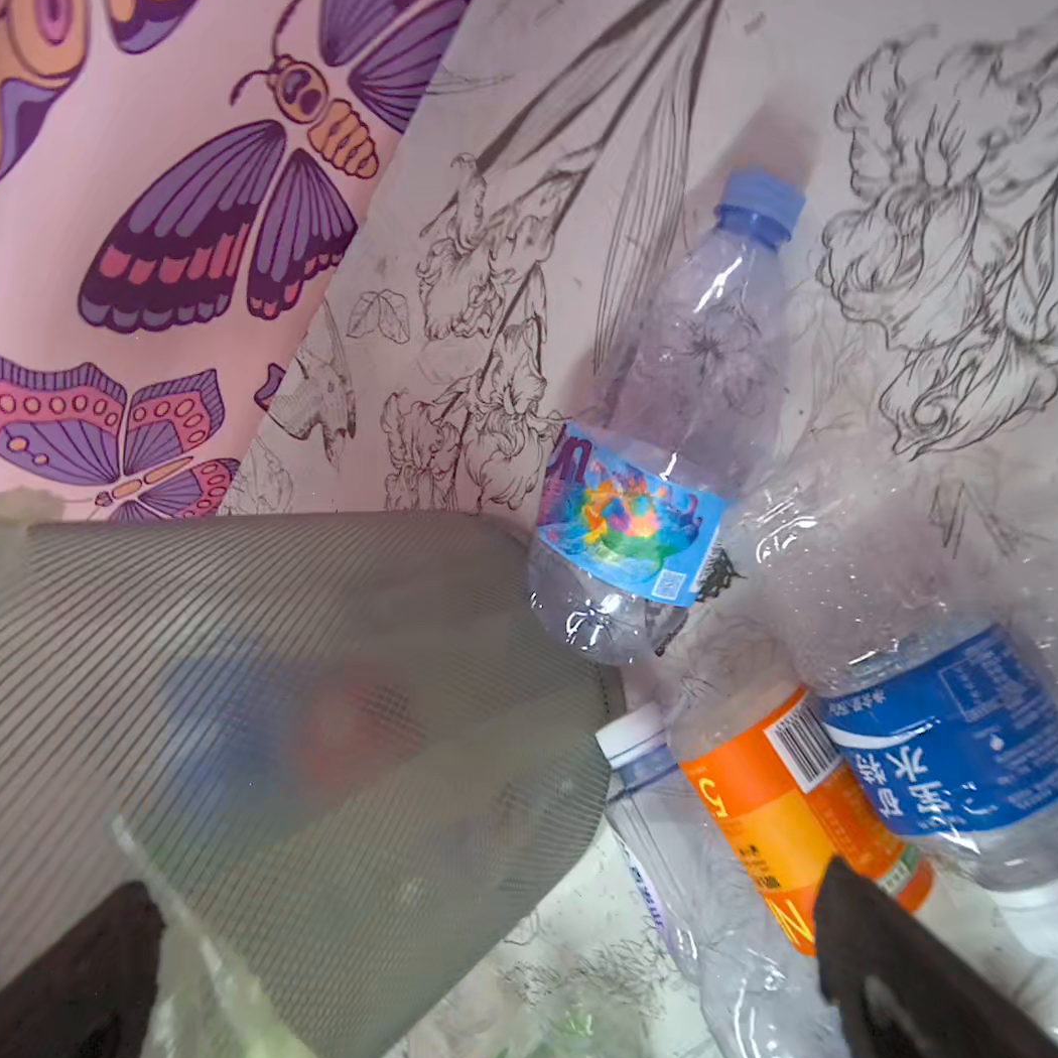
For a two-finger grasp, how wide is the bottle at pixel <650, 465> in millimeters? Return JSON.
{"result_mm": 88}
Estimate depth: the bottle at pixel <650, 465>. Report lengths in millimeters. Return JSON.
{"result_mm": 273}
